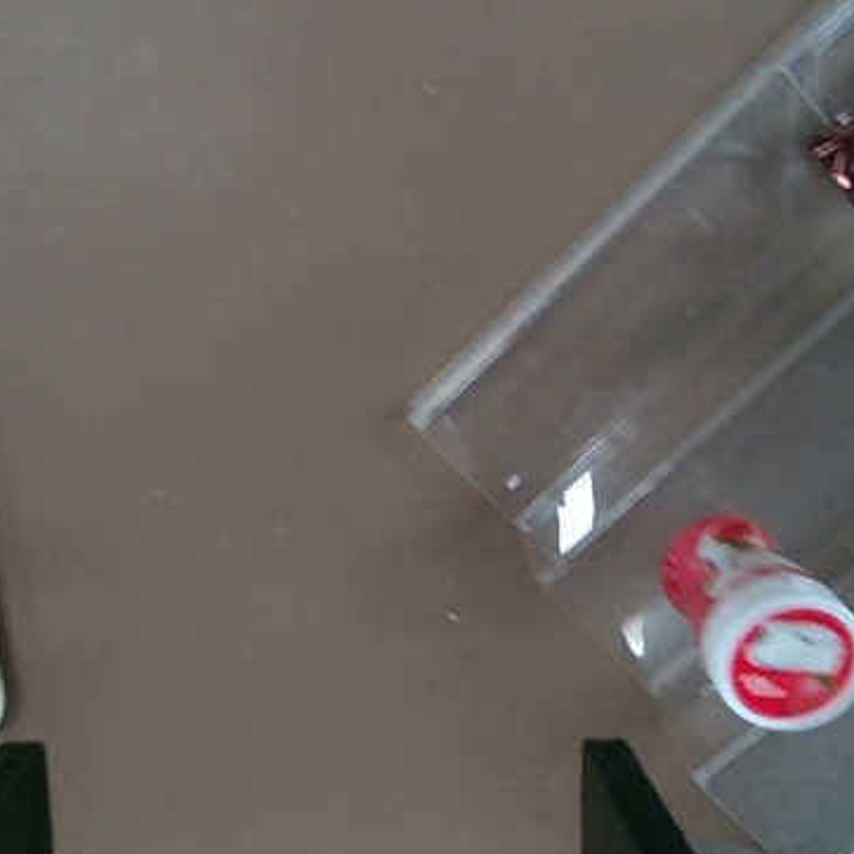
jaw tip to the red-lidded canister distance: 22.2 cm
